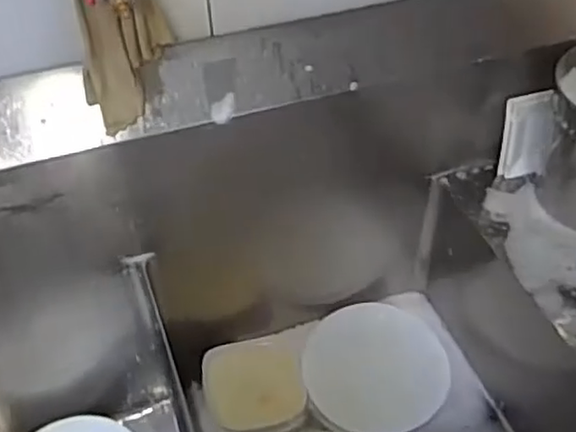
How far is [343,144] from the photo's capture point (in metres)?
1.096

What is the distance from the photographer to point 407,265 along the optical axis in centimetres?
115.1

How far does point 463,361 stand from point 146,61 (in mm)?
647

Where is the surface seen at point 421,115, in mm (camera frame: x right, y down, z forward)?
(211, -158, 1065)

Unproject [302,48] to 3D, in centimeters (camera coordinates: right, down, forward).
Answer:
(1.8, -20.2, 82.1)

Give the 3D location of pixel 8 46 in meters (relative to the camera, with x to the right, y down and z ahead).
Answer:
(-0.305, -0.184, 0.745)

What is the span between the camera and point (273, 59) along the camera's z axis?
2.697 ft

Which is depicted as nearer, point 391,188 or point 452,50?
point 452,50

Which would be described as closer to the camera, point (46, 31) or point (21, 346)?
point (46, 31)

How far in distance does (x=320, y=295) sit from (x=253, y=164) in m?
0.257

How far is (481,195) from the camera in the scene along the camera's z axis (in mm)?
964

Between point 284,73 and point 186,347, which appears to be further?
point 186,347

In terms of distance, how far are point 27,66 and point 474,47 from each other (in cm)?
54.0

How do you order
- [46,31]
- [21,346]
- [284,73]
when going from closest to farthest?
[46,31] → [284,73] → [21,346]

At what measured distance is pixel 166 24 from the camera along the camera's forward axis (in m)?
0.761

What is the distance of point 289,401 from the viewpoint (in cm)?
99.3

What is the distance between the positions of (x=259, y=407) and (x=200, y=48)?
52.1cm

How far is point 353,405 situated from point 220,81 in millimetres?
522

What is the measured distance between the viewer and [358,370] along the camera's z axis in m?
1.027

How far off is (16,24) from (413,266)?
0.714m

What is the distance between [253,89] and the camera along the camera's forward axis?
82.7 centimetres

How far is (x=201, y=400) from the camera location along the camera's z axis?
1019mm

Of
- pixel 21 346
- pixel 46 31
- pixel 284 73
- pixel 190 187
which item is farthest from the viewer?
pixel 190 187
